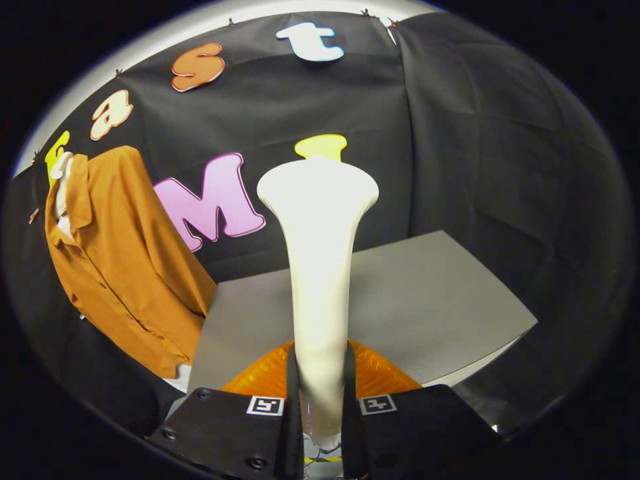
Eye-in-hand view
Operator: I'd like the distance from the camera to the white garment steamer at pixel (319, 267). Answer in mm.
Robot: 116
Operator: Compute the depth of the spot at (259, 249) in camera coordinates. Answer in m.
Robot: 0.81
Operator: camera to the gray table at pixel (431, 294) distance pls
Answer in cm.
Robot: 30
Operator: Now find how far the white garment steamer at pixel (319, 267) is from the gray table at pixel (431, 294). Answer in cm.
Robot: 26
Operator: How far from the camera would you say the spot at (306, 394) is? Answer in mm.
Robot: 101
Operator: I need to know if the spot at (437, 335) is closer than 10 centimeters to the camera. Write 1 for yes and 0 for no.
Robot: 0
